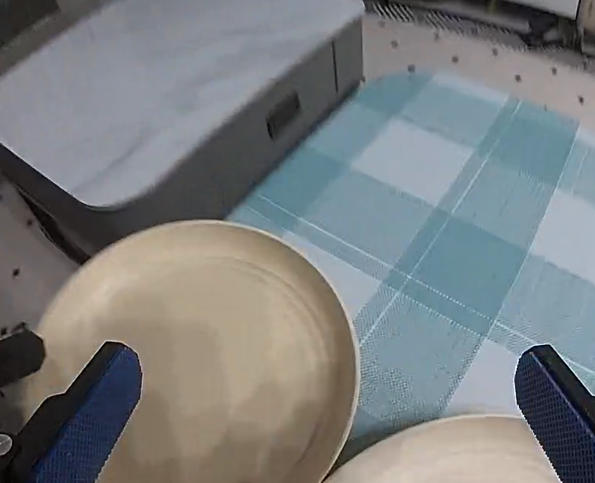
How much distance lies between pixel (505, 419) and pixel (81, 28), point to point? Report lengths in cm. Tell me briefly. The distance is about 100.0 cm.
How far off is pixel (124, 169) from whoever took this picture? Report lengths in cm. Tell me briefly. Pixel (124, 169) sits about 51.3 cm away.
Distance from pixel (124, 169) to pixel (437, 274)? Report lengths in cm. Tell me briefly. ~38.7 cm
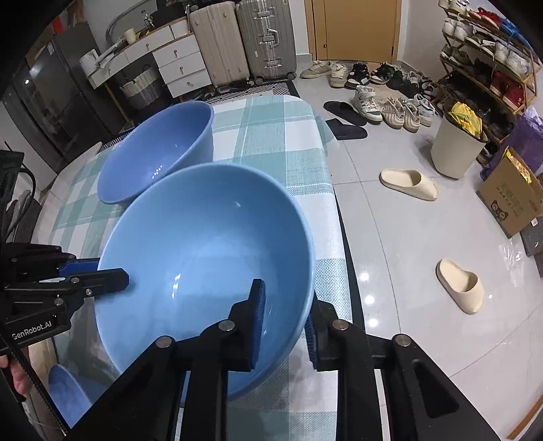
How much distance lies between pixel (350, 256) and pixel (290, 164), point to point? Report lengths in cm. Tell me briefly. The distance is about 46.5 cm.
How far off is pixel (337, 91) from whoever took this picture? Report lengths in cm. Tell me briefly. Pixel (337, 91) sits about 110.5 cm away.
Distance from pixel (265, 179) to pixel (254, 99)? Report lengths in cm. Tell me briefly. ~31.5 cm
